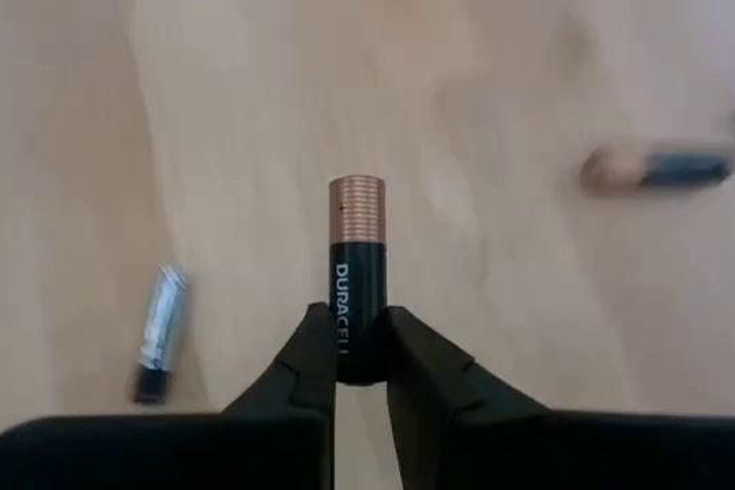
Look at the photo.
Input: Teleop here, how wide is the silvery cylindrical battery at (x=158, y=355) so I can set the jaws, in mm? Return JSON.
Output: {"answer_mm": 11}
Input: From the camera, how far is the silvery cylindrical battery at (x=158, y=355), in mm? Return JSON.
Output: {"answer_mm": 138}
